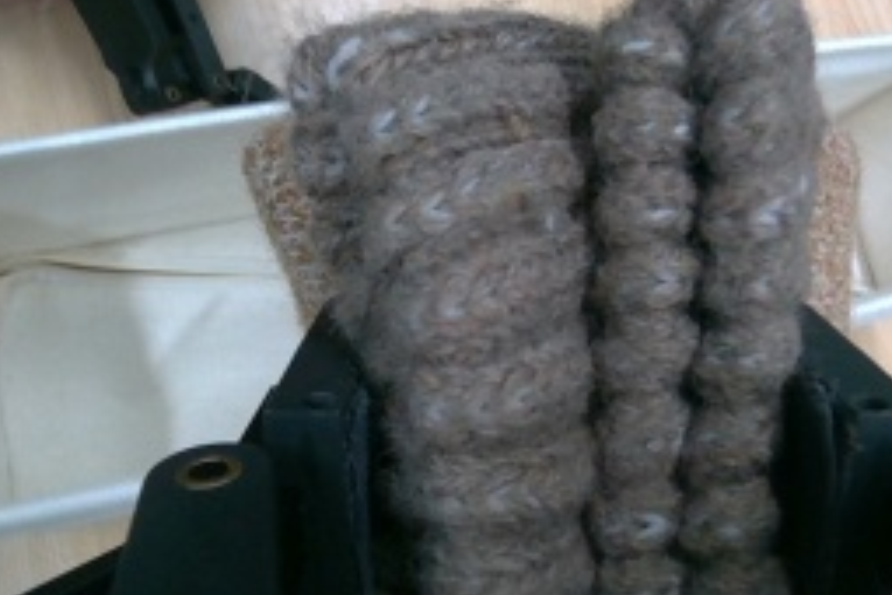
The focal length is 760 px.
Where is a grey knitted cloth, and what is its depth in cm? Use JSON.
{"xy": [550, 169], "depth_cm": 8.0}
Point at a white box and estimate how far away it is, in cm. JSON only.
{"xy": [75, 334], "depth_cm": 28.7}
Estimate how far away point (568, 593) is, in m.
0.08
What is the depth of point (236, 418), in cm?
29.7
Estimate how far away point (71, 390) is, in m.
0.28
